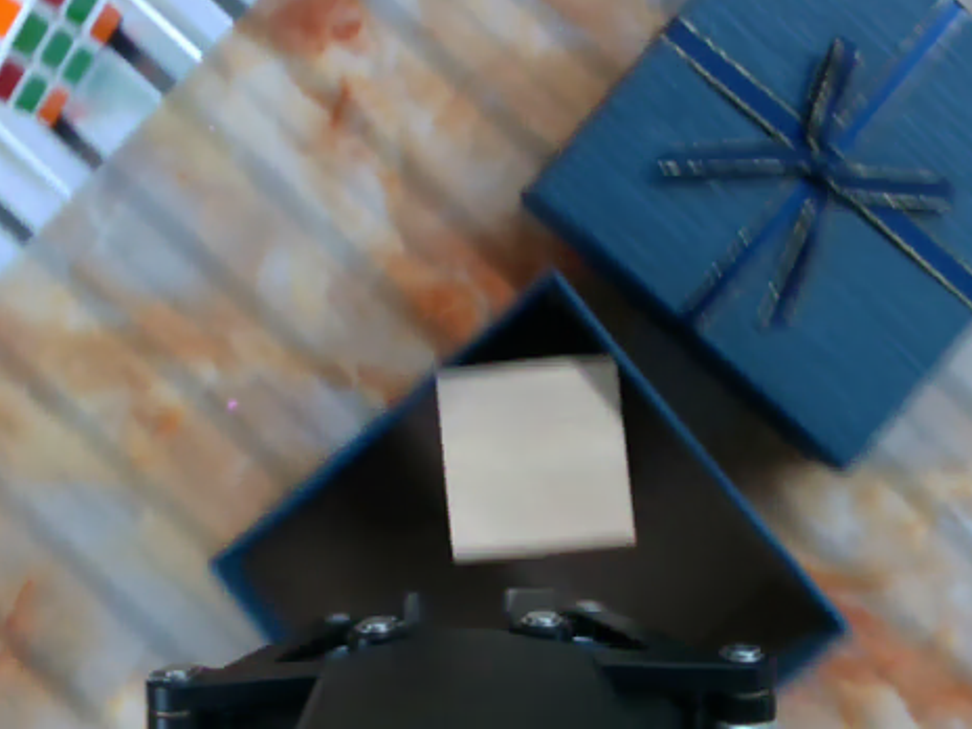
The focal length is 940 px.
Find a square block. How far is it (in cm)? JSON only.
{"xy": [531, 411], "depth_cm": 30.9}
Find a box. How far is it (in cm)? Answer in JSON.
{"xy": [820, 235], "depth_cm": 33.4}
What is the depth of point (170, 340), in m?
0.371
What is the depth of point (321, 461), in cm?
37.1
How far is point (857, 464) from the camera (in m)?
0.367
